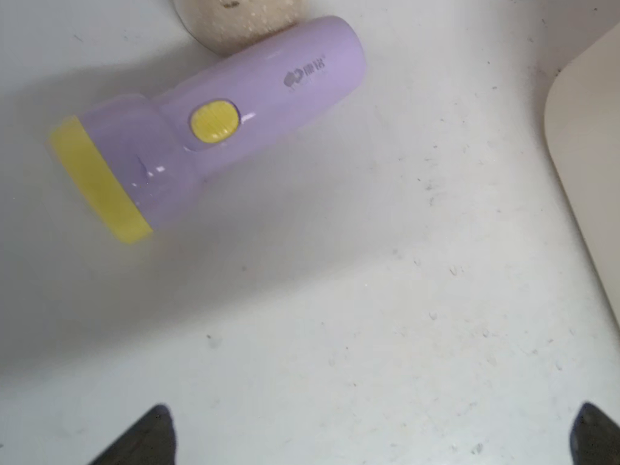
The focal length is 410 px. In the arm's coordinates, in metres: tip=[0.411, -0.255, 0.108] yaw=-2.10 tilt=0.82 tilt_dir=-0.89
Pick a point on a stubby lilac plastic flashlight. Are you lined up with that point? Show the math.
Stubby lilac plastic flashlight: at (140, 150)
Going straight down, the gripper lands at: (294, 373)
Gap right in the picture ≈ -0.064 m
Gap up in the picture ≈ 0.072 m
Picture right, in the arm's axes = (cos(yaw), sin(yaw)) = (cos(-2.10), sin(-2.10)) = (-0.505, -0.863)
Picture up, in the arm's axes = (-sin(yaw), cos(yaw)) = (0.863, -0.505)
Move = gap right * picture right + gap up * picture up = -0.064 * (-0.505, -0.863) + 0.072 * (0.863, -0.505) = (0.094, 0.019) m
Goal = tip + move = (0.411, -0.255) + (0.094, 0.019) = (0.505, -0.236) m
Distance to move = sqrt(0.094^2 + 0.019^2) = 0.096 m
Lined up (within 0.02 m)? 0.096 >= 0.02, so no
